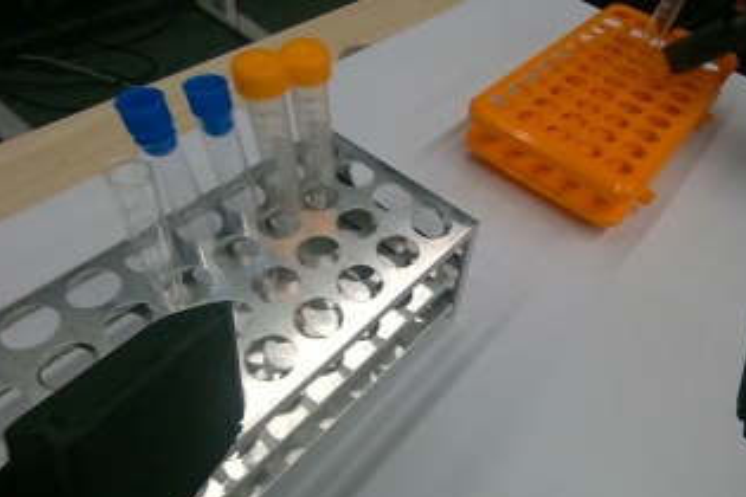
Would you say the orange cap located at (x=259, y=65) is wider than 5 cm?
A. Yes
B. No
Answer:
B
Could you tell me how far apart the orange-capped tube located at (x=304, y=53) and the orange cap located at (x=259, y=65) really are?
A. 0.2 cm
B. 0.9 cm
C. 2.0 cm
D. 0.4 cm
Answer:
C
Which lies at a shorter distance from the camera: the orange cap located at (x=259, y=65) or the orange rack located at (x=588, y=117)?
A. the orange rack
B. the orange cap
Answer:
B
